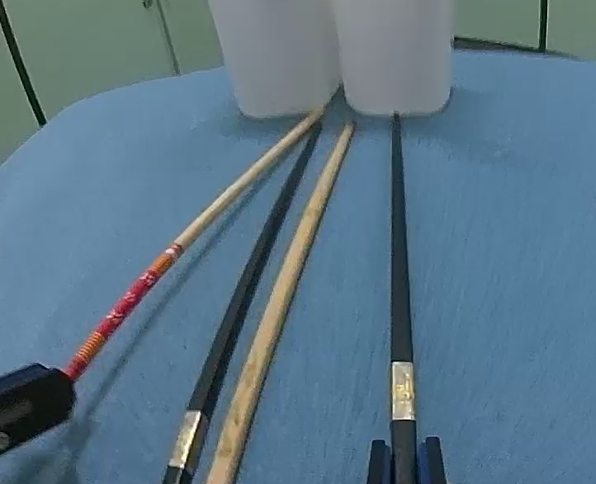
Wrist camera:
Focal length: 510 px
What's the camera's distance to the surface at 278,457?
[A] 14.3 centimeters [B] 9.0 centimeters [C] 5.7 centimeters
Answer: A
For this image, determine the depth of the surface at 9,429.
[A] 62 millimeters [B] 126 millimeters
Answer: B
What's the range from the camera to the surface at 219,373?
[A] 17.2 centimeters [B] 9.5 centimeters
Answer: A
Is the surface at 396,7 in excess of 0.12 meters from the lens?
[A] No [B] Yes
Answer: B
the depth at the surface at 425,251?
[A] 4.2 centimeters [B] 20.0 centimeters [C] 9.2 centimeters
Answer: B
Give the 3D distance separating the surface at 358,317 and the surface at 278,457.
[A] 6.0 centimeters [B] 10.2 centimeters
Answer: A
